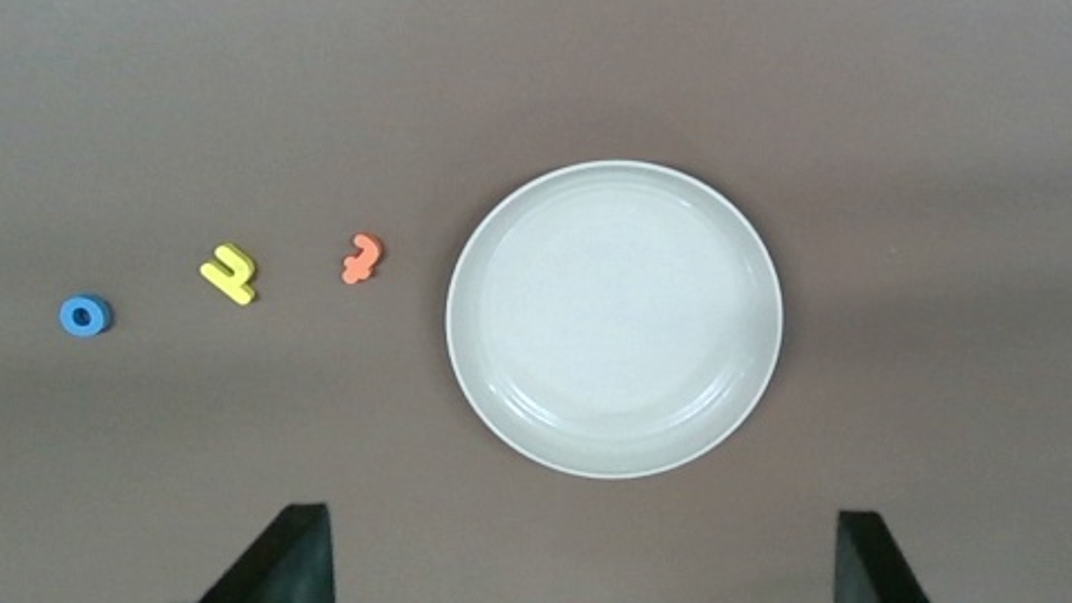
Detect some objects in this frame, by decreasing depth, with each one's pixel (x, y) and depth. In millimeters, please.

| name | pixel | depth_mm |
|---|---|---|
| white plate | [615, 318] | 530 |
| blue ring | [83, 316] | 515 |

